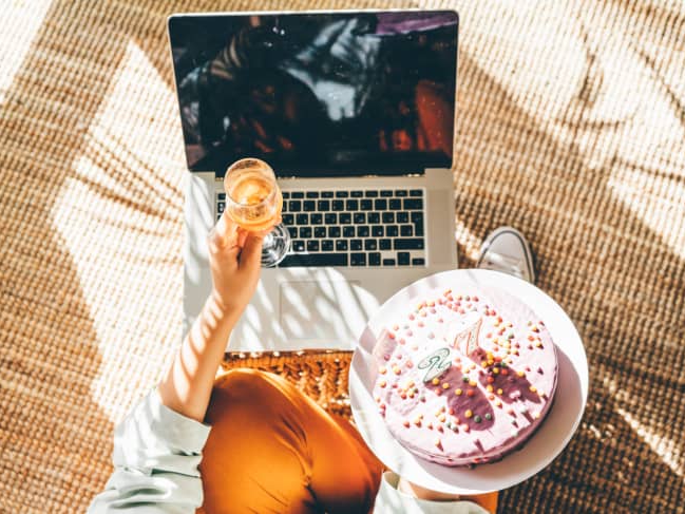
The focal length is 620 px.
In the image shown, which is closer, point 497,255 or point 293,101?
point 293,101

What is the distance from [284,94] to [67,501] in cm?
102

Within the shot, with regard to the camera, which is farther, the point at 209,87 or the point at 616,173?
the point at 616,173

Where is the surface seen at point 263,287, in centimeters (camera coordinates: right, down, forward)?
(-14, 5, 111)

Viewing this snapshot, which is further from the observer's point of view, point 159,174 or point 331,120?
point 159,174

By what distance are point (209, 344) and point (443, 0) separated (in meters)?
1.11

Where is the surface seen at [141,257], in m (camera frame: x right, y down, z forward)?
(-0.48, 0.00, 1.47)

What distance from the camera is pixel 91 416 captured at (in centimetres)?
141

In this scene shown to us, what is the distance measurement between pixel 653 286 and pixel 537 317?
637mm

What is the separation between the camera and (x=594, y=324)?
1.40 meters

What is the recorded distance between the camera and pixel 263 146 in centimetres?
109

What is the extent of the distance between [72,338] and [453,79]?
1.04 m

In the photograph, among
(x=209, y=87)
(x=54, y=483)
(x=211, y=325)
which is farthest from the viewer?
(x=54, y=483)

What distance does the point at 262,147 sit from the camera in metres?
1.10

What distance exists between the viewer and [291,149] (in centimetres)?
110

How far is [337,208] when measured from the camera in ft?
3.76

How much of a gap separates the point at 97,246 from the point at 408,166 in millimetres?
811

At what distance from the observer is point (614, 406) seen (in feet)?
4.46

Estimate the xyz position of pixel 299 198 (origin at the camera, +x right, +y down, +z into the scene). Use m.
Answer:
(-0.08, -0.11, 1.15)

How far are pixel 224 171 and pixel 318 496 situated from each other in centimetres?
60

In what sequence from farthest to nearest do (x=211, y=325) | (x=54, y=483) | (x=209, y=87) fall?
(x=54, y=483) → (x=209, y=87) → (x=211, y=325)

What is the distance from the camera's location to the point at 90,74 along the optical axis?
1571 millimetres

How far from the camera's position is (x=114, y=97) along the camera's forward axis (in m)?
1.55
